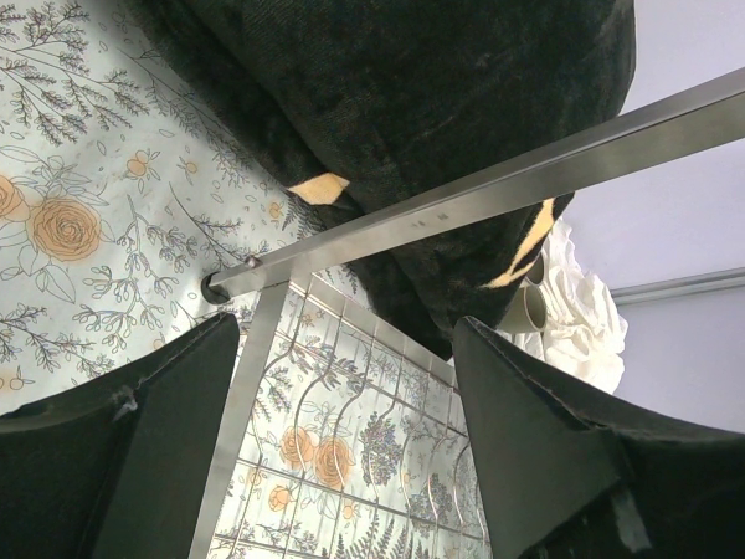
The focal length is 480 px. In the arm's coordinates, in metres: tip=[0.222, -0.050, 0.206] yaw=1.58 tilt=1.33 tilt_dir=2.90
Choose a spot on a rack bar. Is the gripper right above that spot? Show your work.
Rack bar: pixel (700, 118)
Spot straight below the gripper: (104, 382)
Offset right in the image ≈ 0.054 m
Offset up in the image ≈ 0.056 m
Image right, in the arm's axes = (cos(yaw), sin(yaw)) = (cos(1.58), sin(1.58)) = (-0.009, 1.000)
Image up, in the arm's axes = (-sin(yaw), cos(yaw)) = (-1.000, -0.009)
Move = offset right × image right + offset up × image up = 0.054 × (-0.009, 1.000) + 0.056 × (-1.000, -0.009) = (-0.056, 0.053) m
New position = tip + move = (0.222, -0.050) + (-0.056, 0.053) = (0.166, 0.003) m
Length of the move = √((-0.056)² + 0.053²) = 0.077 m
Lined up (within 0.02 m)? 0.077 ≥ 0.02, so no
